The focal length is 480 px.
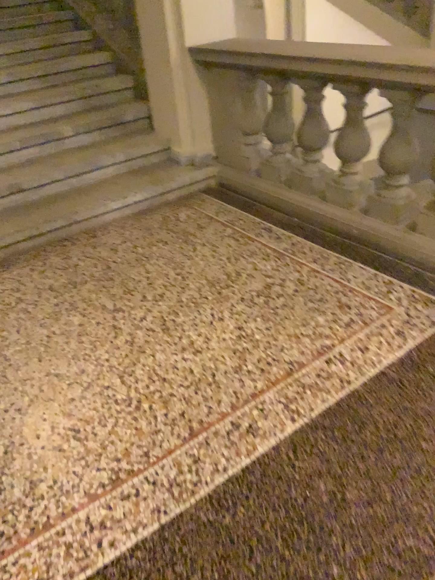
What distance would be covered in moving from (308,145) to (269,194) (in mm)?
441

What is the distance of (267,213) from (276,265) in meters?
0.63

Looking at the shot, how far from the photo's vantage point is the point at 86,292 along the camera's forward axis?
91.8 inches

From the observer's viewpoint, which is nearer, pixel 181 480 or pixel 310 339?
pixel 181 480

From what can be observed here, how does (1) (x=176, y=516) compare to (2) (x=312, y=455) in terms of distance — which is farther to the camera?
(2) (x=312, y=455)

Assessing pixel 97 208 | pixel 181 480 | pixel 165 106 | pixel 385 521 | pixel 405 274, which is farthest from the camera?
pixel 165 106

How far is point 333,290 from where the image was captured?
2.16 metres

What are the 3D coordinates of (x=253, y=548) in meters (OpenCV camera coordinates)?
(0.09, 0.67, 1.22)

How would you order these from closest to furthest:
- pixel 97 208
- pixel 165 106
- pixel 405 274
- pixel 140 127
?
1. pixel 405 274
2. pixel 97 208
3. pixel 165 106
4. pixel 140 127

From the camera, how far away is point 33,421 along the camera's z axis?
65.0 inches

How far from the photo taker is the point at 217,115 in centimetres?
307

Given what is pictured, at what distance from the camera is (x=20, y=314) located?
222 cm

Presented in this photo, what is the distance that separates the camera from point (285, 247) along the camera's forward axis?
254cm

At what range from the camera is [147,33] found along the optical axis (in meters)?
3.11

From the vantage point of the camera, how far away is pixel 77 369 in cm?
187

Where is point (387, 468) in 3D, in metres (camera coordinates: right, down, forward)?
(0.49, 0.53, 1.38)

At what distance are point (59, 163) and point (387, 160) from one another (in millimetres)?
2028

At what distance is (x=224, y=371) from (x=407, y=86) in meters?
1.35

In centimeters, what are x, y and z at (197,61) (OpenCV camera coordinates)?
(-12, -136, 295)

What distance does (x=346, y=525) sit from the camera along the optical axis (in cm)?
125

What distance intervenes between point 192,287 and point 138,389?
2.19ft

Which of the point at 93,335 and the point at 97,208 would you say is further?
the point at 97,208

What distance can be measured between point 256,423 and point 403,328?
0.74m
